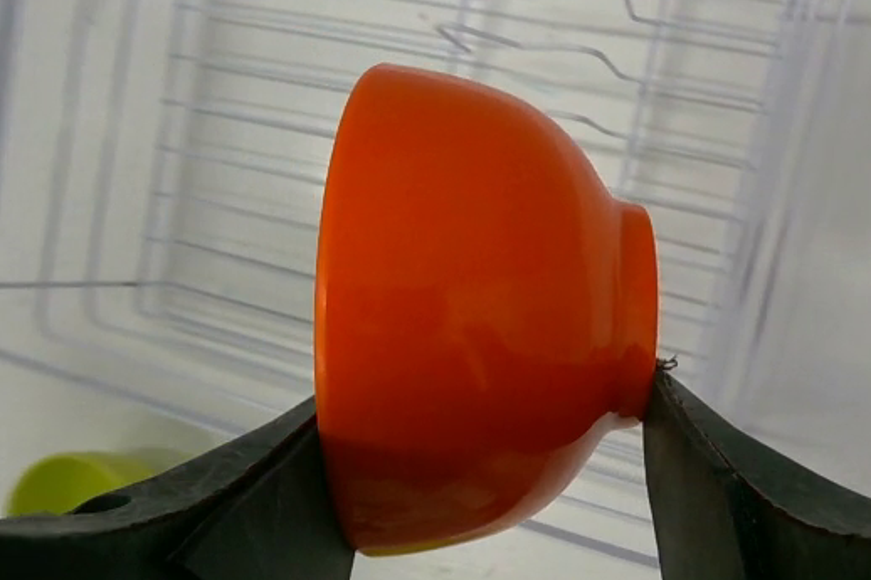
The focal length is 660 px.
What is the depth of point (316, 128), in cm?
41.9
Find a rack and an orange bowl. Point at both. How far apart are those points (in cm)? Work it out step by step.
Rack: pixel (175, 54), depth ~ 43.9 cm
Orange bowl: pixel (486, 281), depth ~ 10.6 cm
Gap in the image plane ~ 28.3 cm
Depth gap = 43.9 - 10.6 = 33.3 cm
Straight-line distance = sqrt(gap in the image plane**2 + depth gap**2) = sqrt(28.3**2 + 33.3**2) = 43.7 cm
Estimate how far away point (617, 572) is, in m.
0.394
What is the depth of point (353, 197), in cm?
10.3
